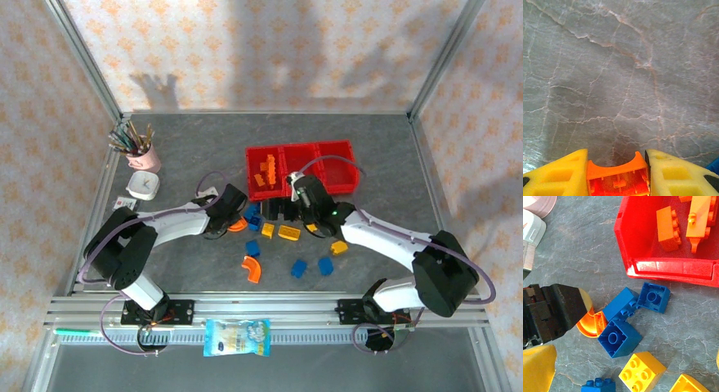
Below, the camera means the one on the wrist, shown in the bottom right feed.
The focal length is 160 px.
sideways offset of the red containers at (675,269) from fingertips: right by 4.3 centimetres
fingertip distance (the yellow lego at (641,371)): 8.1 centimetres
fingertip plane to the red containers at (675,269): 10.0 centimetres
